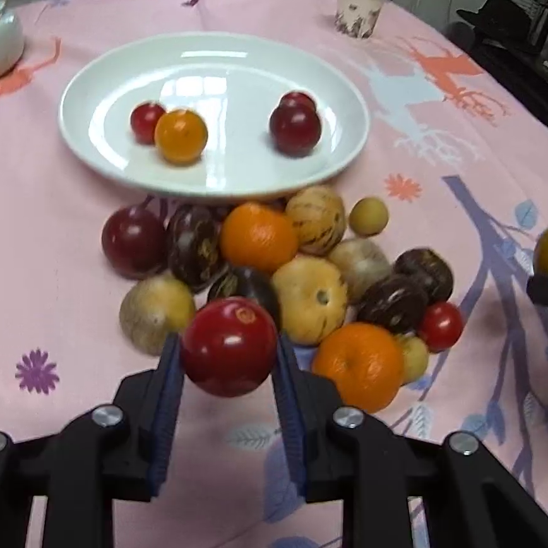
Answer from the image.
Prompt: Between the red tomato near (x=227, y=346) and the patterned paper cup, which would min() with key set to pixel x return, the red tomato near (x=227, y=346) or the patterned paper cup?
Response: the red tomato

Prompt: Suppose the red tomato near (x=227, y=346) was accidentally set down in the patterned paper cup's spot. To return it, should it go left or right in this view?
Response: left

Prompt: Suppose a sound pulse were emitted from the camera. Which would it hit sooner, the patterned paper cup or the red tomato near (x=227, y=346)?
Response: the red tomato

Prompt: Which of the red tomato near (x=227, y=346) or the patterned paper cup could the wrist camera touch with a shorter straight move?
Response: the red tomato

